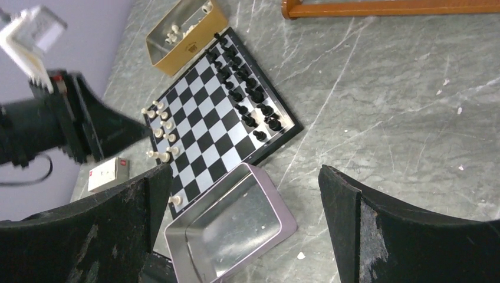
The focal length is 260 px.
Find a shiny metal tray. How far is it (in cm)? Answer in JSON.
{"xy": [238, 221], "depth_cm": 40.3}
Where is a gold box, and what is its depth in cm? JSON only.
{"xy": [207, 16], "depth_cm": 51.6}
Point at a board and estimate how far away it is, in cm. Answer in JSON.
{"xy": [217, 144], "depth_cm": 45.0}
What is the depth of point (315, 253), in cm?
33.4
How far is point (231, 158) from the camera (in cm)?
42.8
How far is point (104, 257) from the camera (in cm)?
8.4
